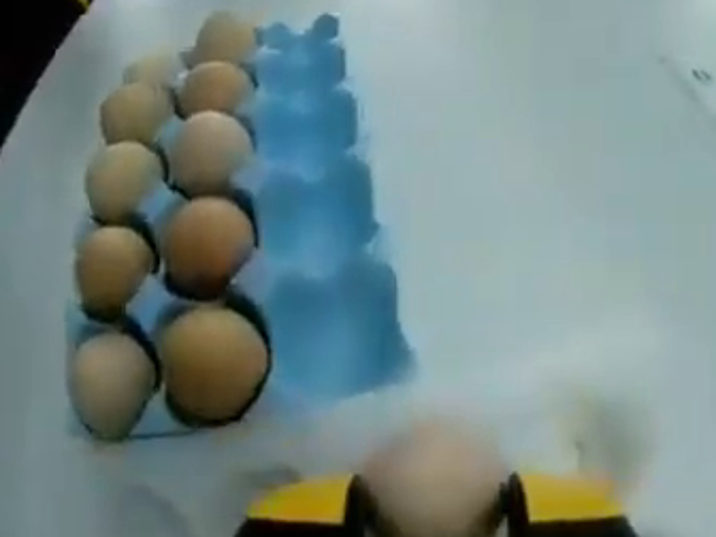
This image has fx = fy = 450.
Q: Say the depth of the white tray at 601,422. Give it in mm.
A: about 125 millimetres
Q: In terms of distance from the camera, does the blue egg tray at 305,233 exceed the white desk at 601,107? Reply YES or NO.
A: NO
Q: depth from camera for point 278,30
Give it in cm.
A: about 25.7 centimetres
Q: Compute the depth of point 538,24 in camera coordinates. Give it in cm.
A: about 27.7 centimetres
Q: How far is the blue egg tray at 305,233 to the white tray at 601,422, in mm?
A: about 130 millimetres
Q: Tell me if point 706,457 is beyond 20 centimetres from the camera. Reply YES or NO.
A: NO
